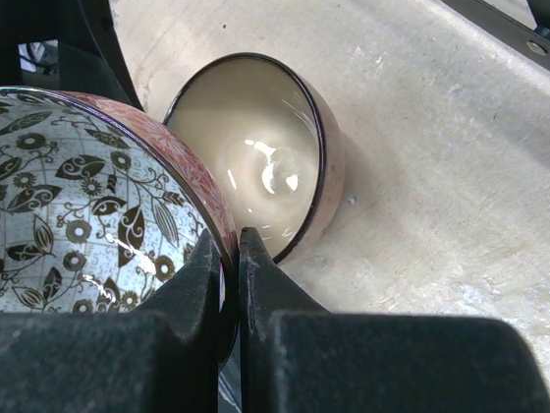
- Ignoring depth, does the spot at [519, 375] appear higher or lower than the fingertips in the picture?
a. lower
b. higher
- a. lower
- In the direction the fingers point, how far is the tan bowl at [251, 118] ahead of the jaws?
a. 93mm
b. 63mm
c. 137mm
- c. 137mm
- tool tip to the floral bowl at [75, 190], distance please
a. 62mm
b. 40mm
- a. 62mm
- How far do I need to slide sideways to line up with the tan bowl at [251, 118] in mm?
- Right: 13mm.
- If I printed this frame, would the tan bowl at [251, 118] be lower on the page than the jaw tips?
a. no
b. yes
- a. no
